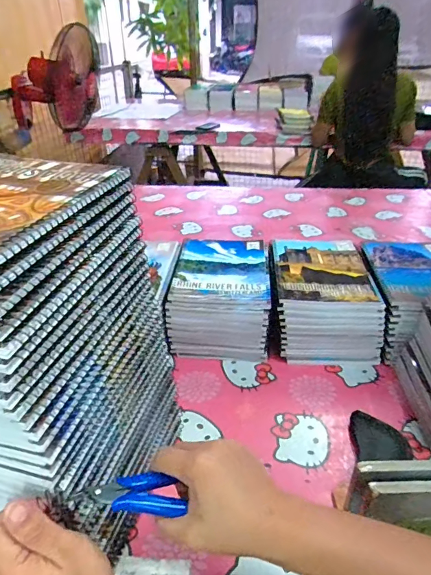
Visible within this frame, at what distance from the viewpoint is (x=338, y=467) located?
0.49m

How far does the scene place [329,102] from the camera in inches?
75.56

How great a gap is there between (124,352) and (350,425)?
13.11 inches

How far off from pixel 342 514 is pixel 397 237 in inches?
34.08

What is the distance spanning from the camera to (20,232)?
242mm

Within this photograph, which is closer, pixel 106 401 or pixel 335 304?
pixel 106 401

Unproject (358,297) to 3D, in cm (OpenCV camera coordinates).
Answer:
(21.0, 1.5, 58.7)

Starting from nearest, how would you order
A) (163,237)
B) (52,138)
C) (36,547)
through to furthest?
1. (36,547)
2. (163,237)
3. (52,138)

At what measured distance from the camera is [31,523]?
26.8cm

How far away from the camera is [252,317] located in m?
0.59

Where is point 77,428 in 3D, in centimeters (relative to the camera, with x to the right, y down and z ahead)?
(-10.5, 10.7, 30.4)

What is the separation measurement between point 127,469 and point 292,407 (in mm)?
258

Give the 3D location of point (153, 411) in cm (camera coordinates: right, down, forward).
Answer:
(-7.0, 14.0, 45.2)

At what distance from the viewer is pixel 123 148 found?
2.54 meters

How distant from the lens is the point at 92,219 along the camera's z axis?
1.016 ft

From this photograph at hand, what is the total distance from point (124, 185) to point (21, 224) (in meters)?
0.12

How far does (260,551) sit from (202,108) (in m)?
2.76

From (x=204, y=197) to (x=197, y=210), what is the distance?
0.10 m

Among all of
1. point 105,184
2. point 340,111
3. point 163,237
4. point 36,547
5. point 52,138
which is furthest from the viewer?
point 52,138

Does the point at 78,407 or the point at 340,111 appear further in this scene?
the point at 340,111

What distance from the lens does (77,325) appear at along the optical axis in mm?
299

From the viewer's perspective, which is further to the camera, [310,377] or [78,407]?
[310,377]

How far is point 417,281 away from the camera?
0.62 meters
